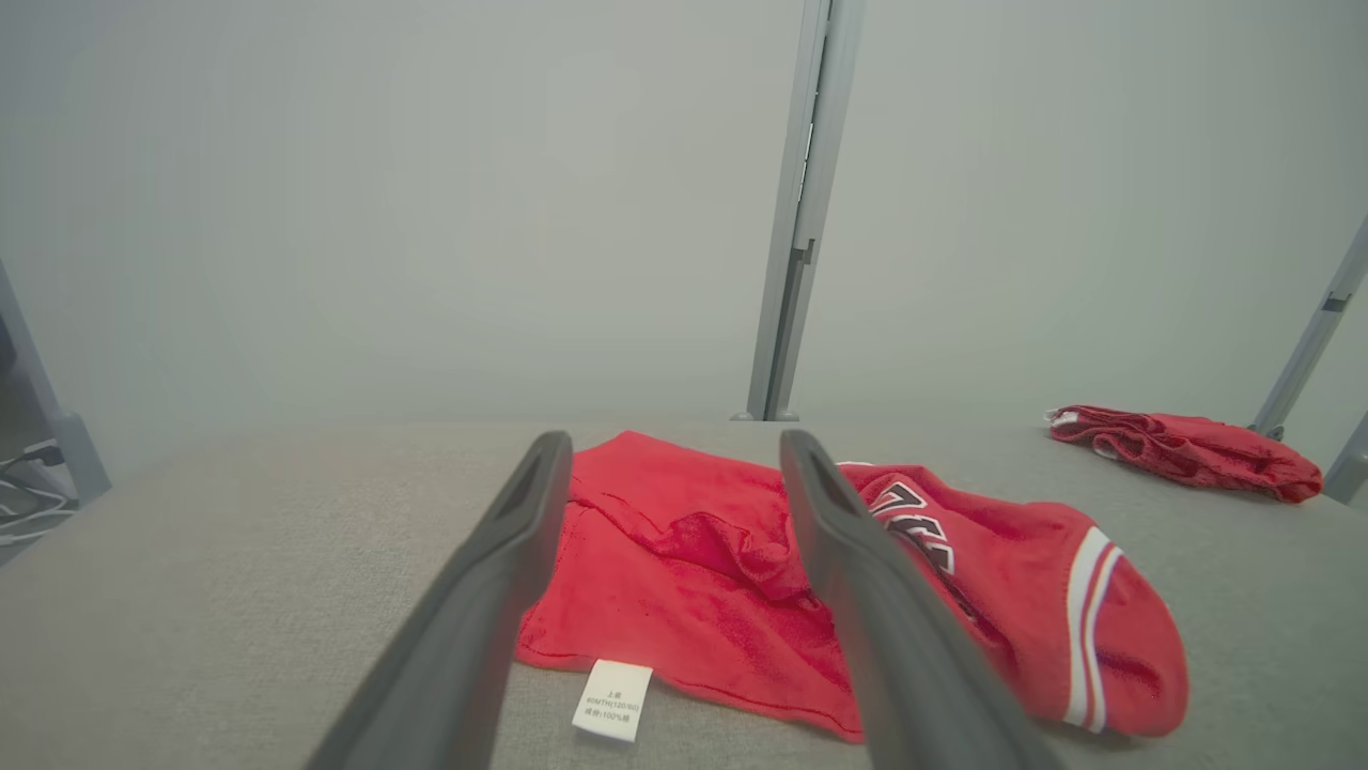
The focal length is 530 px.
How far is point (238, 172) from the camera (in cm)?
58.6
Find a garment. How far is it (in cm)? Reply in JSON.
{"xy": [1203, 452], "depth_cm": 41.6}
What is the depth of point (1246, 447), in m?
0.41
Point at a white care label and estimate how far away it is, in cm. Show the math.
Location: (615, 688)
Edges: (584, 690), (642, 705)
Size in pixels = √((642 - 584)² + (705 - 690)²) = 60 px
Actual size ≈ 2.5 cm
Distance from the camera = focal length · actual size / size in pixels = 530 · 2.5 / 60 = 22.1 cm
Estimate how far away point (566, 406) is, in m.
0.76
